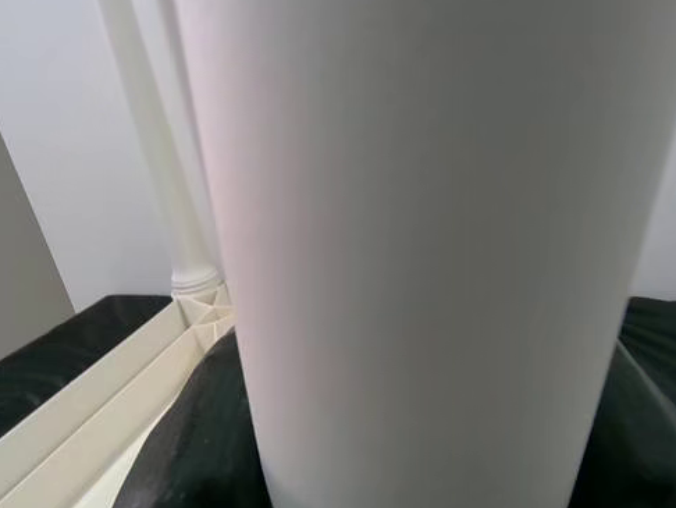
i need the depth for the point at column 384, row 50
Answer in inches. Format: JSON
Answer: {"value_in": 1.7}
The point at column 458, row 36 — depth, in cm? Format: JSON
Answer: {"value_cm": 4.2}
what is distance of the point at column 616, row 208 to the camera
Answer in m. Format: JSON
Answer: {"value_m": 0.051}
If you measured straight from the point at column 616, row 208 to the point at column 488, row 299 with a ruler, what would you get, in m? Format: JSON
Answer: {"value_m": 0.014}
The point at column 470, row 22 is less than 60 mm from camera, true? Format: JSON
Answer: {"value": true}
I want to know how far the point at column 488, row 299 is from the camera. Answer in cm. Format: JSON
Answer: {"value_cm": 5.2}
